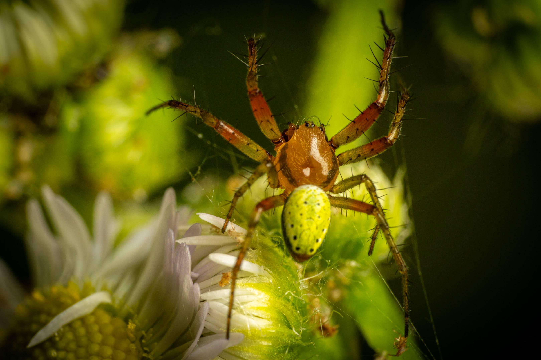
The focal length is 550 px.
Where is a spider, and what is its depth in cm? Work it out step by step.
Pixel: (309, 170)
Edges: (250, 38), (396, 354)
Span in the image = √((396 − 250)² + (354 − 38)²) = 348 px
Actual span ≈ 1.3 cm
Distance = focal length × actual span ÷ span in the image = 550 × 1.3 ÷ 348 = 2.1 cm
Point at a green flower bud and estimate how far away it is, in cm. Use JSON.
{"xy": [128, 130], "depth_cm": 2.7}
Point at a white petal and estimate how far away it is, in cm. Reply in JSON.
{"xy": [156, 248], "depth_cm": 2.1}
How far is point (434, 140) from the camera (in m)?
0.035
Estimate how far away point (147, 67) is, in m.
0.029
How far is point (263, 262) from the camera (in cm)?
1.8
